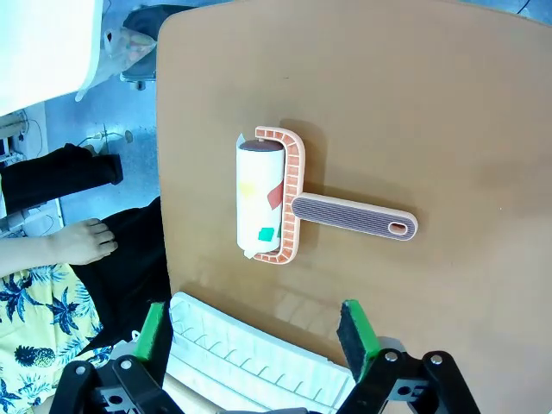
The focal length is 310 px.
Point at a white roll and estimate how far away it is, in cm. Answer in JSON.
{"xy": [260, 161], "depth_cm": 26.2}
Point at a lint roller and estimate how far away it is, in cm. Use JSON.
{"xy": [297, 206], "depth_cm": 28.2}
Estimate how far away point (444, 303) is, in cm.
25.8
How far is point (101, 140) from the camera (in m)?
1.17
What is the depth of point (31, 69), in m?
0.35
